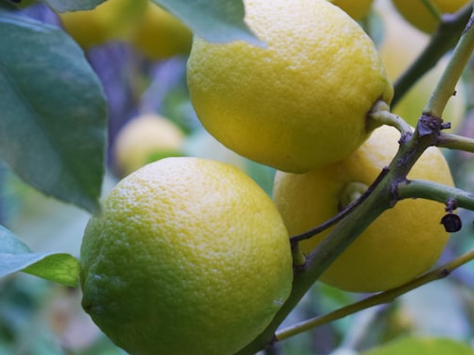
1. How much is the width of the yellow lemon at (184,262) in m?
about 0.069m
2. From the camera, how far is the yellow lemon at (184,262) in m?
about 0.453m
